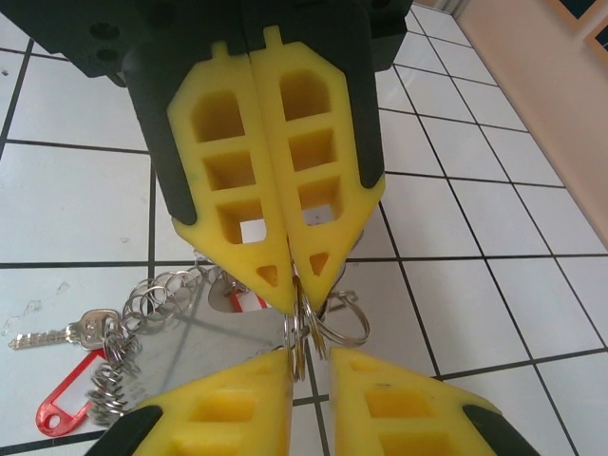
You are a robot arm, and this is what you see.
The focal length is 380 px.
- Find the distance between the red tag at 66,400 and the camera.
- 197 mm
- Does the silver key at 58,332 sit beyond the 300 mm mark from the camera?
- No
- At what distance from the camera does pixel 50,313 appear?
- 216 mm
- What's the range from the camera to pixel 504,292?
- 347 mm
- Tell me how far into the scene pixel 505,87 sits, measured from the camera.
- 593 mm
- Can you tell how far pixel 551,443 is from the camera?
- 279 mm
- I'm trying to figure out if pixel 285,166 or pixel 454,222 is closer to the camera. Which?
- Pixel 285,166
